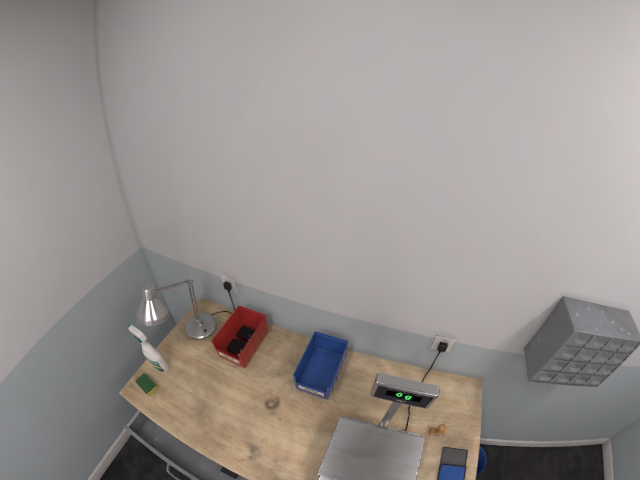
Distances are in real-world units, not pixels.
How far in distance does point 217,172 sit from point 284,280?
490 mm

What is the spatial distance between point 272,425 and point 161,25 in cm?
152.0

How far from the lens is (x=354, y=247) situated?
2.939 feet

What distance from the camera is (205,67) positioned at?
28.29 inches

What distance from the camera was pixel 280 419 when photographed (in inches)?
36.06

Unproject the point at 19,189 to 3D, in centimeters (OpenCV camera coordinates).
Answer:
(-123.1, -20.7, 65.5)

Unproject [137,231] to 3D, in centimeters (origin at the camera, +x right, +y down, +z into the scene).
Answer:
(-104.1, -4.8, 136.4)

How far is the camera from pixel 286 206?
90.4 cm

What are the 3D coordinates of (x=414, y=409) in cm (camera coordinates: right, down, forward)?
(38.1, 68.3, 94.2)

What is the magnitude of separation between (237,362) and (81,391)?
1076mm

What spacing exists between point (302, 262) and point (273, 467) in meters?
0.774

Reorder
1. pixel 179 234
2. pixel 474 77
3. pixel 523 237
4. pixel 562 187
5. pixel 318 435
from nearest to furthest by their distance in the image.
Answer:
pixel 474 77, pixel 562 187, pixel 523 237, pixel 318 435, pixel 179 234

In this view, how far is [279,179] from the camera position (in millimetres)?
857

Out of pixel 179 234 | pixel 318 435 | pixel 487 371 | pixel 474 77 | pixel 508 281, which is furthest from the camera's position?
pixel 179 234

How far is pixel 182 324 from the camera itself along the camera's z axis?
1.269 meters

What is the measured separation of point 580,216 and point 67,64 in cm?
196.9

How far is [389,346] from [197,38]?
1359mm

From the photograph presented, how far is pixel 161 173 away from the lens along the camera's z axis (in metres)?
1.039

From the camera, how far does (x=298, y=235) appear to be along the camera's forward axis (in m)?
0.952

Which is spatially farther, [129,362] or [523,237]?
[129,362]

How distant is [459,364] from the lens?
3.368 ft

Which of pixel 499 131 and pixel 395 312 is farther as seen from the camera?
pixel 395 312
